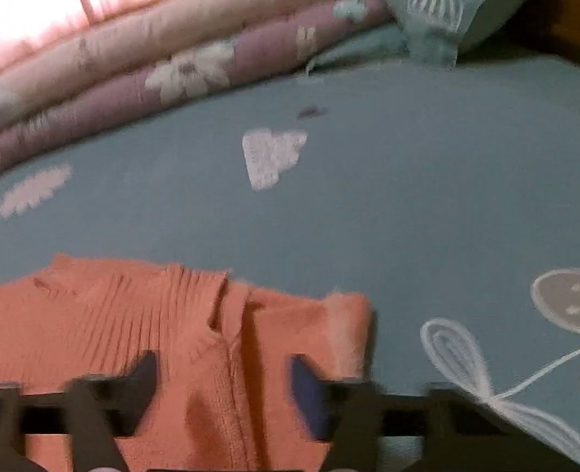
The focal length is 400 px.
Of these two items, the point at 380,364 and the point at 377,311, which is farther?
the point at 377,311

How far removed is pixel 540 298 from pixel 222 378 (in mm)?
170

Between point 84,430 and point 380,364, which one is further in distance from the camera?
point 380,364

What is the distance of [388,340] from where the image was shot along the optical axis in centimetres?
19.3

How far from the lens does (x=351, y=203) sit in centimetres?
29.7

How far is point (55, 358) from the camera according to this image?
0.677ft

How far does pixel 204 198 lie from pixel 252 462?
26.0 centimetres

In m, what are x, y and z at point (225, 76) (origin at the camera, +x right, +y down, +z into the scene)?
(-0.101, -0.273, 0.648)

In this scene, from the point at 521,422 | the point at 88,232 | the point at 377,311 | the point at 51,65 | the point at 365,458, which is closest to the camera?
the point at 365,458

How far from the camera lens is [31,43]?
1730 mm

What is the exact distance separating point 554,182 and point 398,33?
469mm

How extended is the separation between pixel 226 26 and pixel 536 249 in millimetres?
620

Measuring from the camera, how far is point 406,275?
226 mm

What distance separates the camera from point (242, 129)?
18.84 inches

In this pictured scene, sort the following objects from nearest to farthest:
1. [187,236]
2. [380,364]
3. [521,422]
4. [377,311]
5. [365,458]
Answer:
1. [365,458]
2. [521,422]
3. [380,364]
4. [377,311]
5. [187,236]

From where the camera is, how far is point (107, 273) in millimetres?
273

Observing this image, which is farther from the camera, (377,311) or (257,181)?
(257,181)

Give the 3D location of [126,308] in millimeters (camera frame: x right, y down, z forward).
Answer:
(-99, 44, 230)

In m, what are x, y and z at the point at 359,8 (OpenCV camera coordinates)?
(0.133, -0.391, 0.618)

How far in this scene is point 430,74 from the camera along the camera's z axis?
0.492m

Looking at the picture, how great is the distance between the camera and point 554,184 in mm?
258

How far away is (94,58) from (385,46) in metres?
0.508

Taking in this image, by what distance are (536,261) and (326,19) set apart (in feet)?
1.869
